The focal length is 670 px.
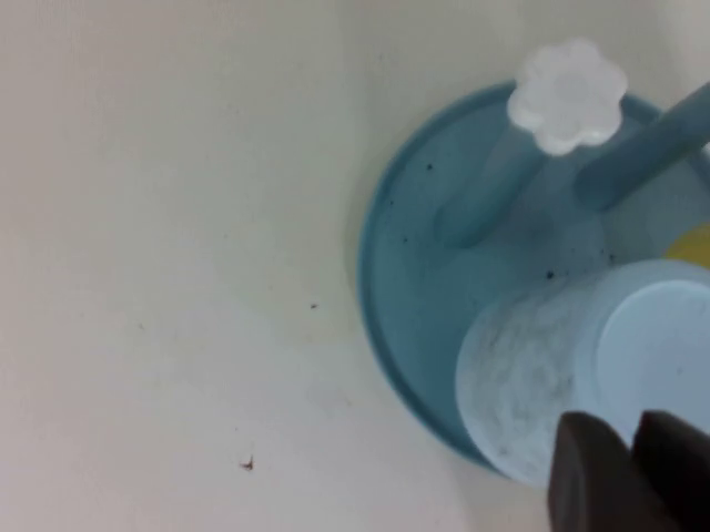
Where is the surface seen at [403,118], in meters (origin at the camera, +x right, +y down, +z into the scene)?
(0.025, -0.082, 0.338)

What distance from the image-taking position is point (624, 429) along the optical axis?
0.18 metres

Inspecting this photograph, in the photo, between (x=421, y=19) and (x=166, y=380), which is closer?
(x=166, y=380)

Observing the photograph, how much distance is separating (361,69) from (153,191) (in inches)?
4.71

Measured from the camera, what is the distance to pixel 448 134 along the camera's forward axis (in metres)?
0.34

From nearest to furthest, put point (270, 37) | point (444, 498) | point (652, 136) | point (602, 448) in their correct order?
point (602, 448), point (652, 136), point (444, 498), point (270, 37)

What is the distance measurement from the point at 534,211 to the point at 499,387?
134 millimetres

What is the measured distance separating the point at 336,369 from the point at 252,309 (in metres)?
0.05

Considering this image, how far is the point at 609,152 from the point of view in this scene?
301 millimetres

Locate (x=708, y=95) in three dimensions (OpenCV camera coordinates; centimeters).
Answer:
(12.0, -6.3, 23.0)

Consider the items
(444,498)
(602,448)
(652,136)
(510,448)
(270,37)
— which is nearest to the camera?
(602,448)

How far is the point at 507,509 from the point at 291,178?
184 millimetres

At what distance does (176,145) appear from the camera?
326 mm

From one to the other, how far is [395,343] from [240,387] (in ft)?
0.24

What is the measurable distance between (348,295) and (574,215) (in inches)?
4.63

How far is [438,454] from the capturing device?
307 mm

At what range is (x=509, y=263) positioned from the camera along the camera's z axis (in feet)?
1.07

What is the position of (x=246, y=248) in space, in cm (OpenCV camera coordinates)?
(-5.0, -1.5, 31.9)

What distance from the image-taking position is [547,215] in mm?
331

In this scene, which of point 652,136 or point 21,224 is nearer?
point 652,136

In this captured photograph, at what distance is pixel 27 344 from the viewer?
0.30 meters

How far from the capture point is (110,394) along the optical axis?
0.992ft

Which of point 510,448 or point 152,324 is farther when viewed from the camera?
point 152,324
